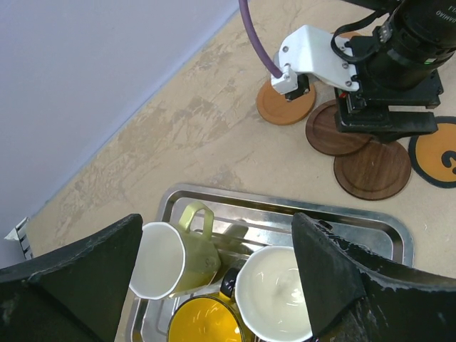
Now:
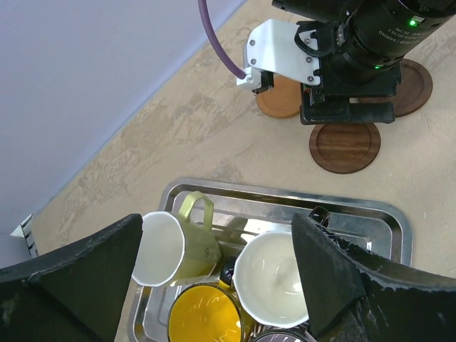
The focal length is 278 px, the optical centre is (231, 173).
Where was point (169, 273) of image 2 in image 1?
[168, 288]
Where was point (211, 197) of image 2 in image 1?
[210, 205]
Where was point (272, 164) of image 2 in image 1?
[272, 171]
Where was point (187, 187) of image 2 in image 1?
[185, 194]
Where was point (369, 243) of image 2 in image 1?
hidden
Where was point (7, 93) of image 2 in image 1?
[1, 97]
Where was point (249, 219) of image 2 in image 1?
[250, 228]
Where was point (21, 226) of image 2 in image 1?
[16, 229]
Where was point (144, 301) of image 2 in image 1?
[142, 309]
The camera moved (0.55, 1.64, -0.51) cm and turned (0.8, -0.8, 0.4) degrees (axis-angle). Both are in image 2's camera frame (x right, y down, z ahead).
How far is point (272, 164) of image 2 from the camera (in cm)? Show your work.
Same point in image 1: (272, 171)
Lens distortion: small
With the camera's turn undone = (272, 171) rotated by (-0.8, 0.8, -0.4) degrees = (276, 175)
Shift in y = 175 - 164 = 11 px
Pixels from centre = 175 - 173 = 2 px
Depth = (focal length * move down - pixels from centre * move ahead) / shift = (278 * 1.64 - 2 * (-0.51)) / 11 = (455.92 - (-1.02)) / 11 = 456.94 / 11 = 41.5 cm
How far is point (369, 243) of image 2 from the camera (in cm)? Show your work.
Same point in image 1: hidden, so can't triangulate
Depth ≈ 33.0 cm
